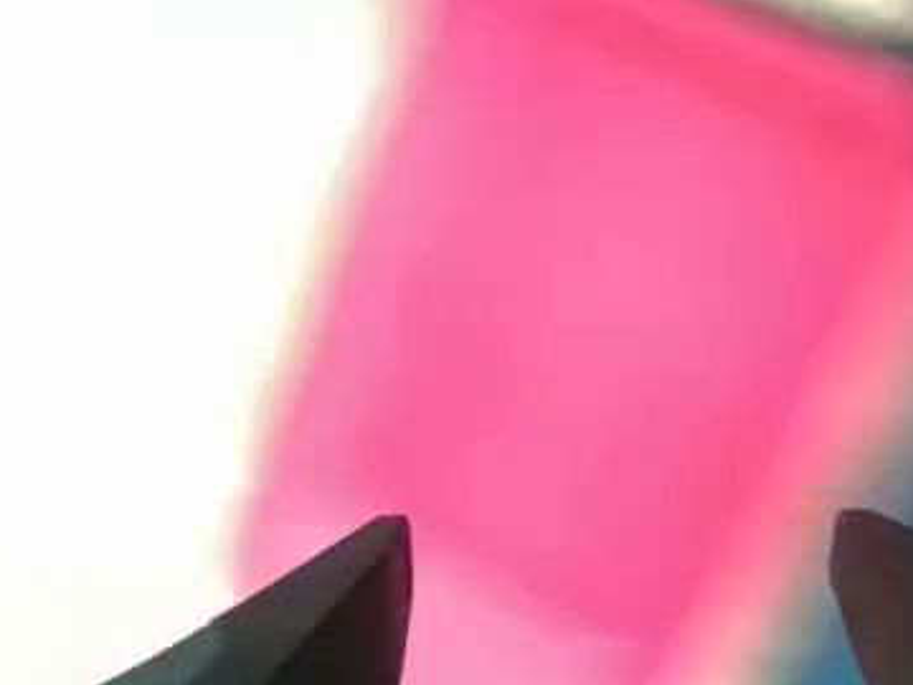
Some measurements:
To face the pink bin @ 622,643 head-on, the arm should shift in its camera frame down.
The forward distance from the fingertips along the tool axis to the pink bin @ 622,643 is twelve centimetres.
